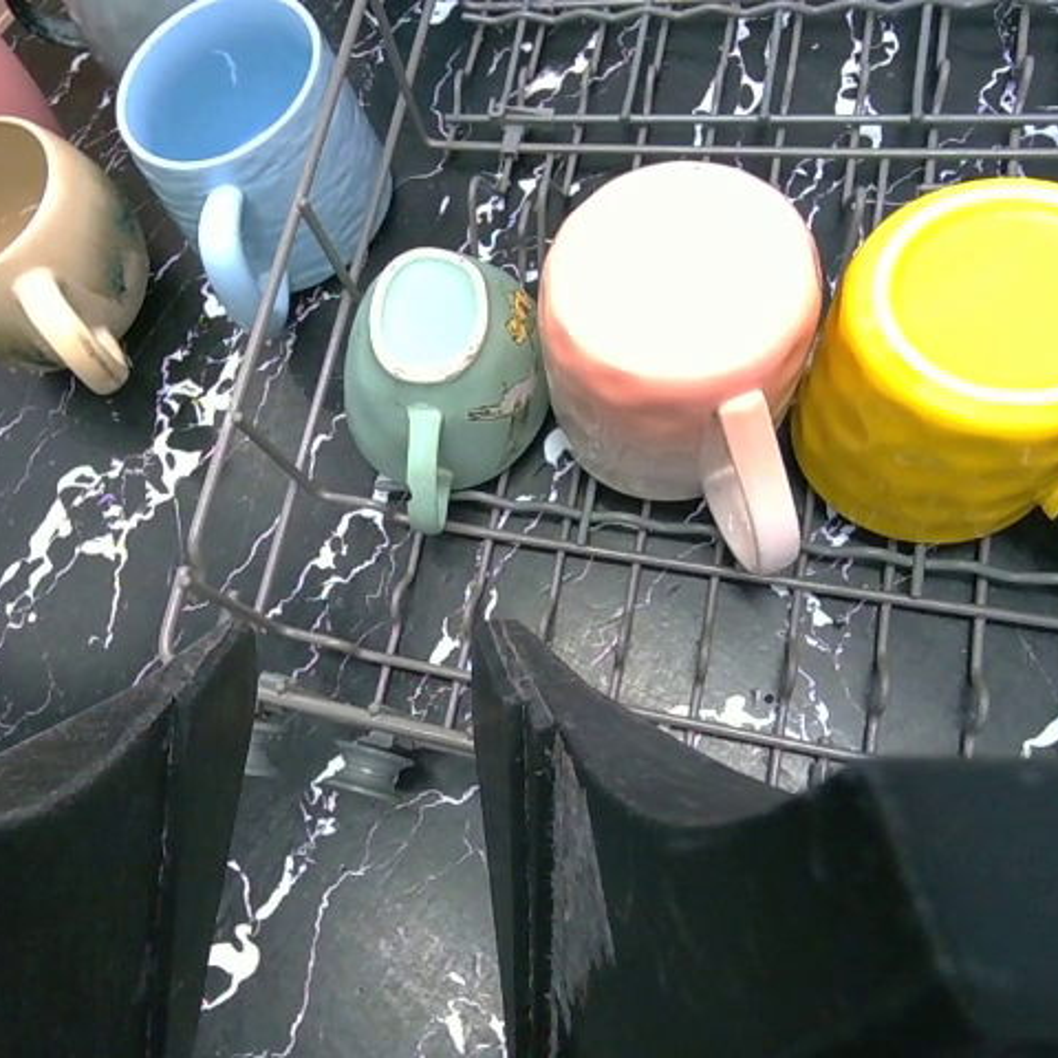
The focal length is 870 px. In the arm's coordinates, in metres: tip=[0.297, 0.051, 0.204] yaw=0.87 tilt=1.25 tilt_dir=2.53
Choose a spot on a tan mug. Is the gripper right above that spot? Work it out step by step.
Tan mug: at (25, 281)
Where the gripper would land: (512, 757)
Error right in the picture: about -0.177 m
Error up in the picture: about 0.184 m
Picture right, in the arm's axes = (cos(yaw), sin(yaw)) = (cos(0.87), sin(0.87)) = (0.645, 0.764)
Picture up, in the arm's axes = (-sin(yaw), cos(yaw)) = (-0.764, 0.645)
Move = error right * picture right + error up * picture up = -0.177 * (0.645, 0.764) + 0.184 * (-0.764, 0.645) = (-0.255, -0.017) m
Goal = tip + move = (0.297, 0.051) + (-0.255, -0.017) = (0.042, 0.034) m
Length of the move = sqrt((-0.255)^2 + (-0.017)^2) = 0.256 m
Lined up (within 0.02 m)? 0.256 >= 0.02, so no
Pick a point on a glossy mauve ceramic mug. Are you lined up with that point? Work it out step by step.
Glossy mauve ceramic mug: at (682, 276)
Where the gripper would land: (512, 757)
Error right in the picture: about 0.071 m
Error up in the picture: about 0.121 m
Picture right, in the arm's axes = (cos(yaw), sin(yaw)) = (cos(0.87), sin(0.87)) = (0.645, 0.764)
Picture up, in the arm's axes = (-sin(yaw), cos(yaw)) = (-0.764, 0.645)
Move = error right * picture right + error up * picture up = 0.071 * (0.645, 0.764) + 0.121 * (-0.764, 0.645) = (-0.047, 0.132) m
Goal = tip + move = (0.297, 0.051) + (-0.047, 0.132) = (0.250, 0.183) m
Length of the move = sqrt((-0.047)^2 + 0.132^2) = 0.140 m
Lined up (within 0.02 m)? 0.140 >= 0.02, so no
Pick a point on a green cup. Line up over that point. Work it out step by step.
Green cup: at (446, 384)
Where the gripper would land: (512, 757)
Error right in the picture: about -0.006 m
Error up in the picture: about 0.116 m
Picture right, in the arm's axes = (cos(yaw), sin(yaw)) = (cos(0.87), sin(0.87)) = (0.645, 0.764)
Picture up, in the arm's axes = (-sin(yaw), cos(yaw)) = (-0.764, 0.645)
Move = error right * picture right + error up * picture up = -0.006 * (0.645, 0.764) + 0.116 * (-0.764, 0.645) = (-0.092, 0.070) m
Goal = tip + move = (0.297, 0.051) + (-0.092, 0.070) = (0.205, 0.121) m
Length of the move = sqrt((-0.092)^2 + 0.070^2) = 0.116 m
Lined up already (within 0.02 m)? 0.116 >= 0.02, so no
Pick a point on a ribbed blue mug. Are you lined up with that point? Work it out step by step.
Ribbed blue mug: at (221, 98)
Where the gripper would land: (512, 757)
Error right in the picture: about -0.109 m
Error up in the picture: about 0.287 m
Picture right, in the arm's axes = (cos(yaw), sin(yaw)) = (cos(0.87), sin(0.87)) = (0.645, 0.764)
Picture up, in the arm's axes = (-sin(yaw), cos(yaw)) = (-0.764, 0.645)
Move = error right * picture right + error up * picture up = -0.109 * (0.645, 0.764) + 0.287 * (-0.764, 0.645) = (-0.290, 0.102) m
Goal = tip + move = (0.297, 0.051) + (-0.290, 0.102) = (0.007, 0.153) m
Length of the move = sqrt((-0.290)^2 + 0.102^2) = 0.307 m
Lined up (within 0.02 m)? 0.307 >= 0.02, so no
